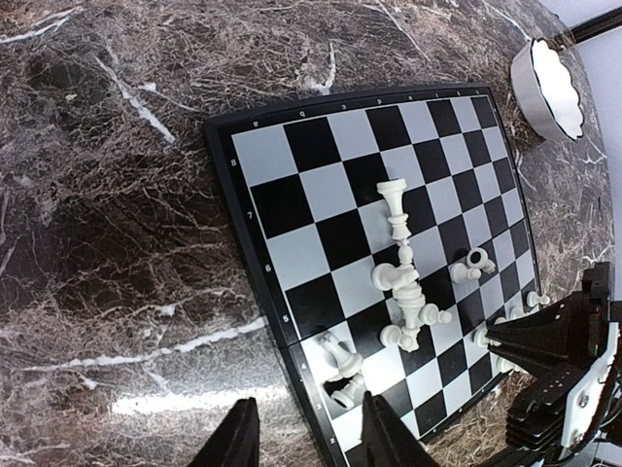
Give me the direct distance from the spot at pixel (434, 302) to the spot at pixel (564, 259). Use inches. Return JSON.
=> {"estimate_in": 10.8}
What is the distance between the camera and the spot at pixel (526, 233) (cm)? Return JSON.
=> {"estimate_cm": 28.5}
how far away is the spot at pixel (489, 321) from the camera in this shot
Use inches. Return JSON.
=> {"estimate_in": 10.1}
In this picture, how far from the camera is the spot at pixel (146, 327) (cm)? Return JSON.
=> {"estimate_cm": 17.8}
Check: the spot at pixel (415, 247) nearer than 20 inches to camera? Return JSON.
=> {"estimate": true}
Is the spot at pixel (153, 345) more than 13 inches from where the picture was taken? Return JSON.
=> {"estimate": false}
